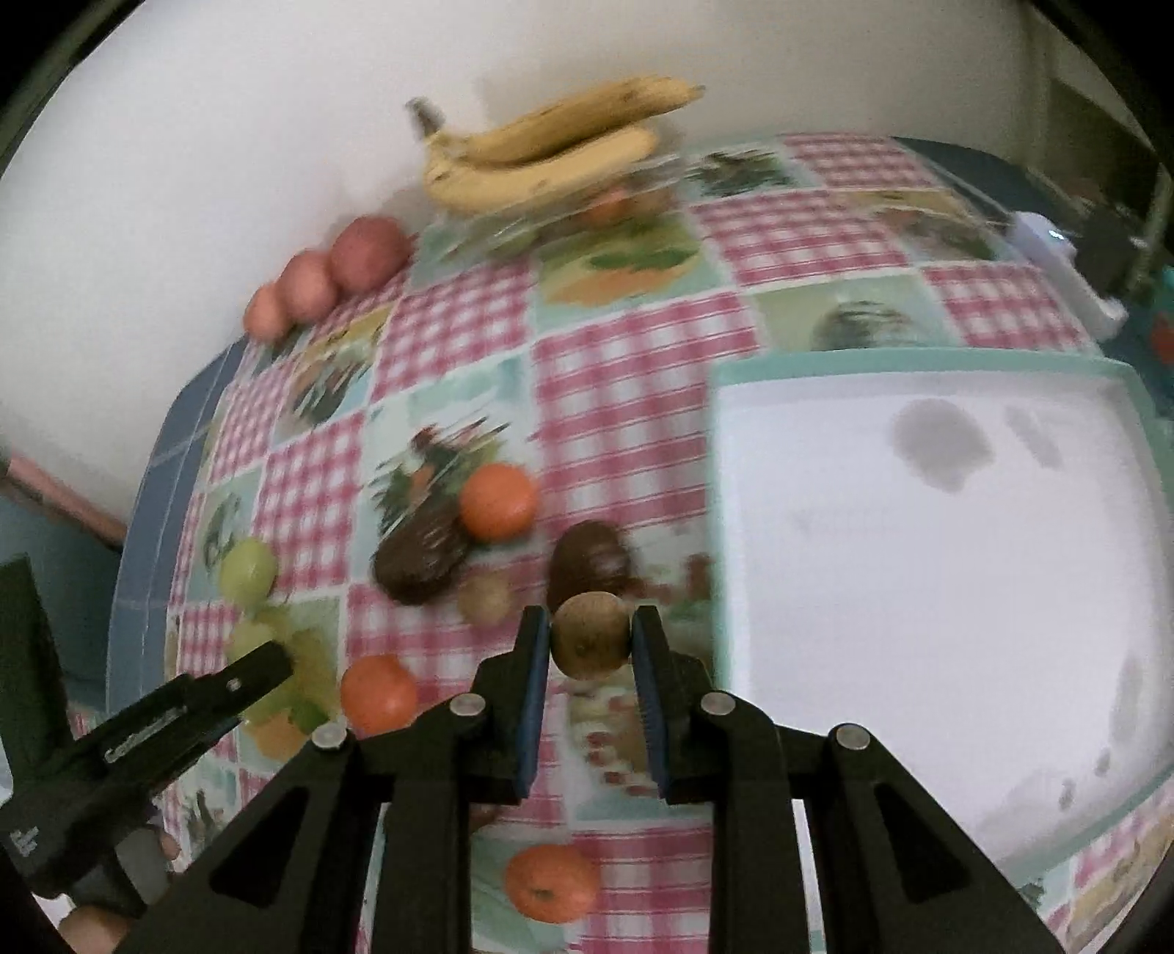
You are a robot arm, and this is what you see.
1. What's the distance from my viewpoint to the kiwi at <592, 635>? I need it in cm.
Roughly 11 centimeters from the viewpoint.
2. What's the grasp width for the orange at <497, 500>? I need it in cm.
I'd say 3 centimeters.
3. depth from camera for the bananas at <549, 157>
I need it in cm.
26 centimeters.
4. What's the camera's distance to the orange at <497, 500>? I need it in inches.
Looks like 7 inches.
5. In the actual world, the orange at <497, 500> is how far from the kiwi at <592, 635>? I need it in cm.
Roughly 9 centimeters in a straight line.
